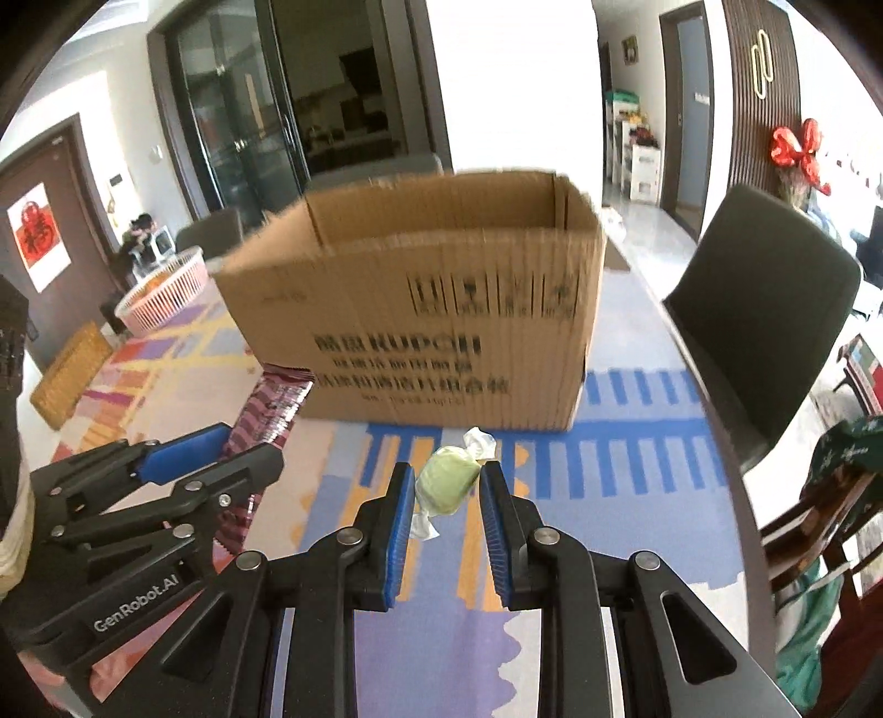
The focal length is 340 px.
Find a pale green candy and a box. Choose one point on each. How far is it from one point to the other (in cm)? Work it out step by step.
Pale green candy: at (446, 479), depth ≈ 11.4 cm
Box: at (440, 300), depth ≈ 17.0 cm
Gap in the image plane ≈ 7.5 cm
Depth gap = 17.0 - 11.4 = 5.6 cm
Straight-line distance = √(gap in the image plane² + depth gap²) = √(7.5² + 5.6²) = 9.4 cm
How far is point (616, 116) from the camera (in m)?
2.554
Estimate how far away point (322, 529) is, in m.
0.212
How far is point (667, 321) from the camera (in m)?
0.309
